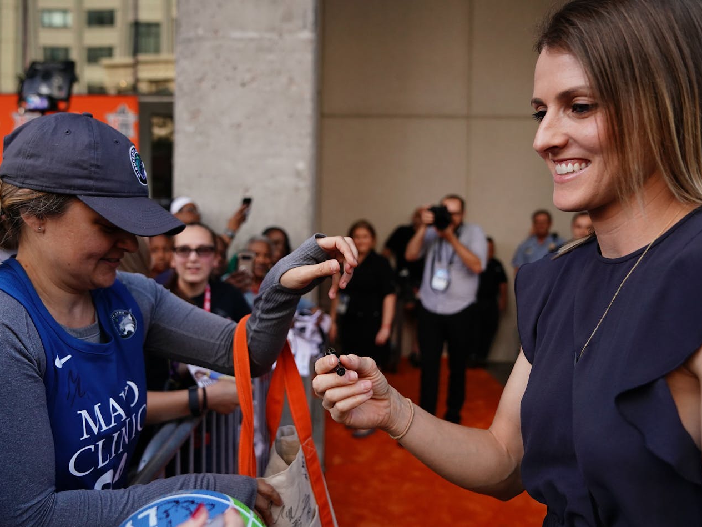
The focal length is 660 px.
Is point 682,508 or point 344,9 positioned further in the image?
point 344,9

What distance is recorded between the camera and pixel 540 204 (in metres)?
8.83

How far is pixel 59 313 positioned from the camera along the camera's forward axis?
5.05 ft

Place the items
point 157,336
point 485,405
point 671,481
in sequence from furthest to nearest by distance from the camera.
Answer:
point 485,405
point 157,336
point 671,481

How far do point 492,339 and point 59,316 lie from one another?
303 inches

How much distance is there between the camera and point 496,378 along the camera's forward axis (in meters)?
7.89

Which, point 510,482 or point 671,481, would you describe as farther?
point 510,482

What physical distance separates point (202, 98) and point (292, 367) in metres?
3.48

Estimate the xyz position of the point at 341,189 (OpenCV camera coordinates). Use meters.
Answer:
(-0.14, -1.01, 8.98)

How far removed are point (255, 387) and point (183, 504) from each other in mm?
2114

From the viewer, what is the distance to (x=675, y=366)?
1.00m

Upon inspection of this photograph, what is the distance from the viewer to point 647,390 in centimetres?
104

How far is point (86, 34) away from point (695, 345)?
353 inches

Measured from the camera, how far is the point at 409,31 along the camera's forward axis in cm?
880

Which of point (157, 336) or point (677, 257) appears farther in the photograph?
point (157, 336)

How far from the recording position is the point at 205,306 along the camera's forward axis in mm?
3356

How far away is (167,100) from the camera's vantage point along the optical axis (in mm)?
8222

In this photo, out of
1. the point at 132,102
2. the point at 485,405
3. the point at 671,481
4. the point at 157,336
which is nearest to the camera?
the point at 671,481

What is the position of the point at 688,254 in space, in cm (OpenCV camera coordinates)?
(53, -1, 103)

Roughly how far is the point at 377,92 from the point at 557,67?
7934 millimetres

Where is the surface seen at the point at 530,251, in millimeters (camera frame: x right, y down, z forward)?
(2198, -143, 8051)

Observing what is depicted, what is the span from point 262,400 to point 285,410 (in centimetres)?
106

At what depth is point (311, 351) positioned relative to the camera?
4.31m
